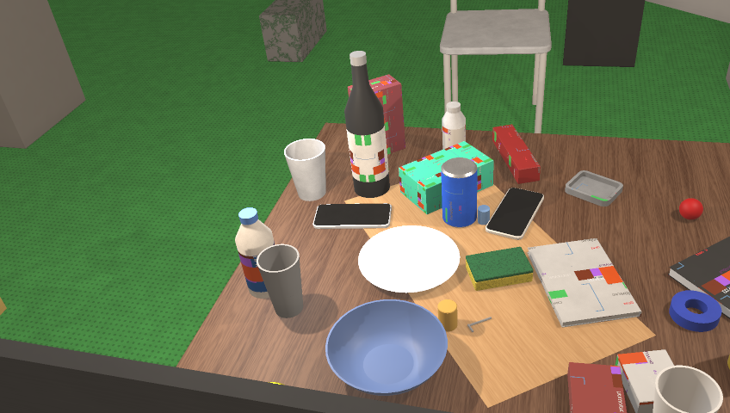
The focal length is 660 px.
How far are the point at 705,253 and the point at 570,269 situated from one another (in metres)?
0.23

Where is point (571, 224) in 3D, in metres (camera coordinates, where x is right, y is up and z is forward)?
(0.387, -0.033, 1.233)

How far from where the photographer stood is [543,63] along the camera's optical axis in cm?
260.8

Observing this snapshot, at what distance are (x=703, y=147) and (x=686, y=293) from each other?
19.24 inches

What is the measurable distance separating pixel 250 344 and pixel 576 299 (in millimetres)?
532

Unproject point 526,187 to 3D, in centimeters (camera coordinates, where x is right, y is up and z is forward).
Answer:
(32.9, 3.9, 134.0)

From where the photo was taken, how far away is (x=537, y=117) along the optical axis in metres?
2.75

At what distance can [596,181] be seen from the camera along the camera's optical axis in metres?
1.33

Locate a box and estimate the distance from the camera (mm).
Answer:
[428,177], 1291 mm

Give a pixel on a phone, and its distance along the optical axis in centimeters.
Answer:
[352, 216], 130.3 centimeters

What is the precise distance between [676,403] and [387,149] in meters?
0.82

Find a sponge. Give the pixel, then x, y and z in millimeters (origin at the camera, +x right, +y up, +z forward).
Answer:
[498, 268], at (227, -106, 1114)

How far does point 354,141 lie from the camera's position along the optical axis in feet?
4.23

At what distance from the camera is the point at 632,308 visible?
3.397 ft

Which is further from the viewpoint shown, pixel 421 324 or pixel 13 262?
pixel 13 262

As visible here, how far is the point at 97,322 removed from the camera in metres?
2.23

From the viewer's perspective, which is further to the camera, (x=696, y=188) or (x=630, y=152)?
(x=630, y=152)

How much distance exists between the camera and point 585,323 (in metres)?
1.03

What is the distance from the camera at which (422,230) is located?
1236 mm
